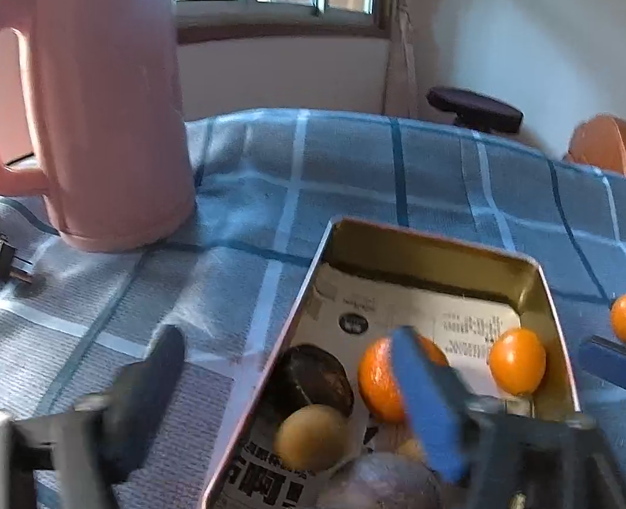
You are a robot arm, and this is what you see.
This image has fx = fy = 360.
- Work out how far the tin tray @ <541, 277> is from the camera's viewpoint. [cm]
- Its depth is about 20.2 cm.
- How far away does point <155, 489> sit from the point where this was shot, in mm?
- Looks like 126 mm.
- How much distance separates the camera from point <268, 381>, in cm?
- The depth is 14.0 cm.
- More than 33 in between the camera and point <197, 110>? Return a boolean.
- true
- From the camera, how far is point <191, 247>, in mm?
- That's 272 mm.
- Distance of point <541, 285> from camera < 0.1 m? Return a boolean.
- false
